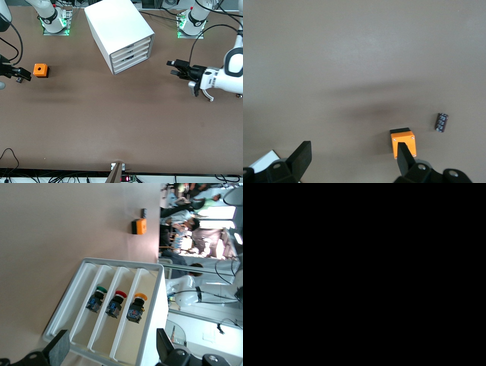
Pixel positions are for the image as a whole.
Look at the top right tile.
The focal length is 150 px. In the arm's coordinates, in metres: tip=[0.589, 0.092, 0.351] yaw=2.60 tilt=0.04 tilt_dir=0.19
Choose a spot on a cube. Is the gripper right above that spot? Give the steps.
Cube: pixel (402, 136)
Going straight down, the gripper lands at: (364, 94)
Offset right in the picture ≈ 0.124 m
Offset up in the picture ≈ -0.131 m
Picture right, in the arm's axes = (cos(yaw), sin(yaw)) = (cos(2.60), sin(2.60)) = (-0.857, 0.516)
Picture up, in the arm's axes = (-sin(yaw), cos(yaw)) = (-0.516, -0.857)
Move = offset right * picture right + offset up * picture up = 0.124 * (-0.857, 0.516) + (-0.131) * (-0.516, -0.857) = (-0.039, 0.176) m
Goal = tip + move = (0.589, 0.092) + (-0.039, 0.176) = (0.550, 0.268) m
Length of the move = sqrt((-0.039)^2 + 0.176^2) = 0.180 m
Lined up (within 0.02 m)? 0.180 >= 0.02, so no
